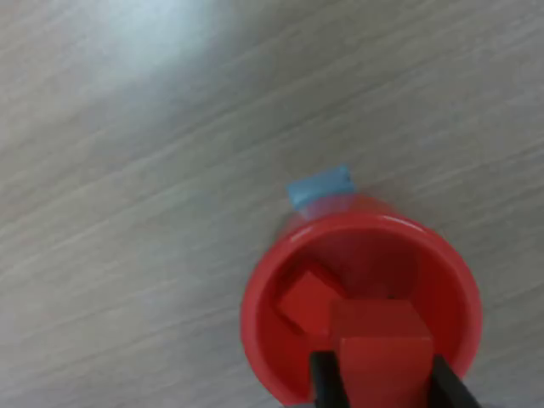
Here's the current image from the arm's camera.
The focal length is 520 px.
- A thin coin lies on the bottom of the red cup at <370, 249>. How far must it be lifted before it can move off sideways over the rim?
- 70 mm
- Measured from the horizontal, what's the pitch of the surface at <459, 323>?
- 81 deg
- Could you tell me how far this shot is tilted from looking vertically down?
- 14 deg
